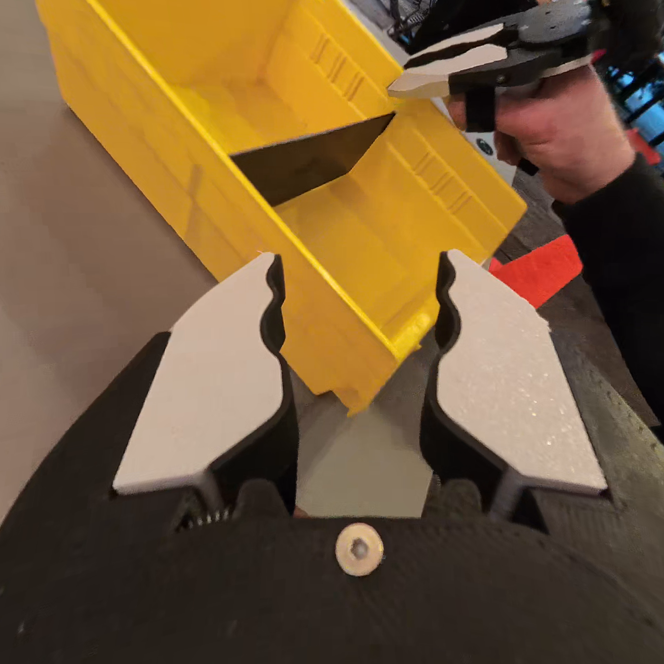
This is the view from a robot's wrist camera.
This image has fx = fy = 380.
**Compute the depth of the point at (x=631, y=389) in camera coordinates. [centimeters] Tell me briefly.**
The z-distance from the camera to the point at (x=631, y=389) is 183.3 centimeters.

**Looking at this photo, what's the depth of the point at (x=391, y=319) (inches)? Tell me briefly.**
Along the camera's viewing axis, the point at (x=391, y=319) is 12.0 inches out.

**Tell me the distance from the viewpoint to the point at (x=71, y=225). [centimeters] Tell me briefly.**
The camera is separated from the point at (x=71, y=225) by 23.1 centimeters.

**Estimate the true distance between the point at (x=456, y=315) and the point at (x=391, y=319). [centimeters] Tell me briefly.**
Straight-line distance, the point at (x=456, y=315) to the point at (x=391, y=319): 21.1 centimeters.

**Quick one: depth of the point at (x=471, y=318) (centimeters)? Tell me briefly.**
The point at (x=471, y=318) lies at roughly 9.2 centimeters from the camera.

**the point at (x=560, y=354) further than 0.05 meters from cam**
Yes

